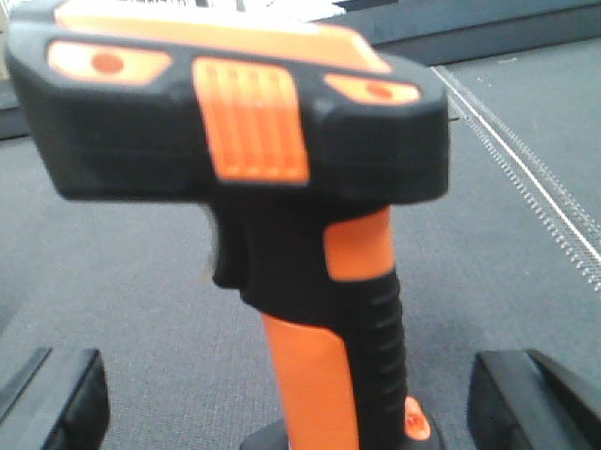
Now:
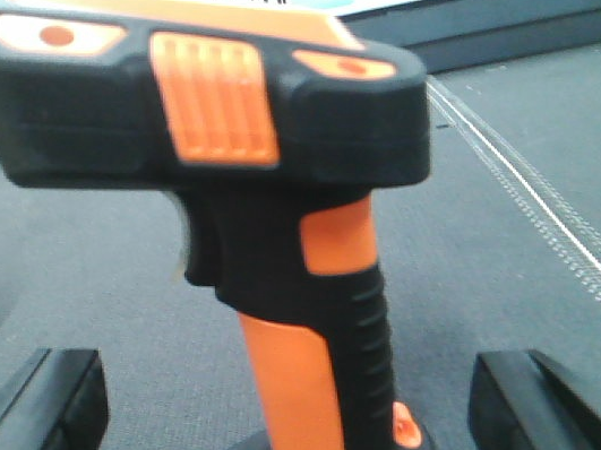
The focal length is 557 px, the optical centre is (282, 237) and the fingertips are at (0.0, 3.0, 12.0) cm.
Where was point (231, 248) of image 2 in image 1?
[258, 254]
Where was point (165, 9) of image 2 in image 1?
[205, 34]
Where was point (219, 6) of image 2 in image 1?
[253, 30]
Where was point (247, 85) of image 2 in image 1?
[282, 110]
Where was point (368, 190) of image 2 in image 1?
[388, 203]
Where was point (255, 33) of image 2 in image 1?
[288, 58]
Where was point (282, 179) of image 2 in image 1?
[310, 195]
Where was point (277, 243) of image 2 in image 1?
[302, 251]
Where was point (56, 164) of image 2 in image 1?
[105, 183]
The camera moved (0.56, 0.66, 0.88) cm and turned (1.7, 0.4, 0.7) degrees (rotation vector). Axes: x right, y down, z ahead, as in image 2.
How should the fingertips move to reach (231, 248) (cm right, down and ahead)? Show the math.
Match in image 1: (258, 254)
Lens distortion: small
Corrected for the turn = (258, 254) rotated by (-1.7, -0.4, -0.7) degrees = (254, 271)
Disparity in x = 254 - 231 = 23 px
Pixels from centre = 254 - 282 = -28 px
Depth = (focal length · move right - pixels from centre · move ahead) / disparity = (557 · 0.56 - (-28) · 0.88) / 23 = (311.92 - (-24.64)) / 23 = 336.56 / 23 = 14.6 cm
Right of the camera = (x - centre x) · depth / focal length = (231 - 282) · 14.6 / 557 = -1.3 cm
Down from the camera = (y - centre y) · depth / focal length = (248 - 237) · 14.6 / 557 = 0.3 cm
Offset = (right, down, depth) - fingertips = (-1.3, 0.3, 14.6) - (0.0, 3.0, 12.0) = (-1.3, -2.7, 2.6) cm
Between the fingers? no
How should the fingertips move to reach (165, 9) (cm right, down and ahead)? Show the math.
Match in image 1: (205, 34)
Lens distortion: small
Corrected for the turn = (205, 34) rotated by (-1.7, -0.4, -0.7) degrees = (199, 53)
Disparity in y = 53 - 9 = 44 px
Pixels from centre = 53 - 237 = -184 px
Depth = (focal length · move down - pixels from centre · move ahead) / disparity = (557 · 0.66 - (-184) · 0.88) / 44 = (367.62 - (-161.92)) / 44 = 529.54 / 44 = 12.0 cm
Right of the camera = (x - centre x) · depth / focal length = (165 - 282) · 12.0 / 557 = -2.5 cm
Down from the camera = (y - centre y) · depth / focal length = (9 - 237) · 12.0 / 557 = -4.9 cm
Offset = (right, down, depth) - fingertips = (-2.5, -4.9, 12.0) - (0.0, 3.0, 12.0) = (-2.5, -7.9, 0.0) cm
Between the fingers? no
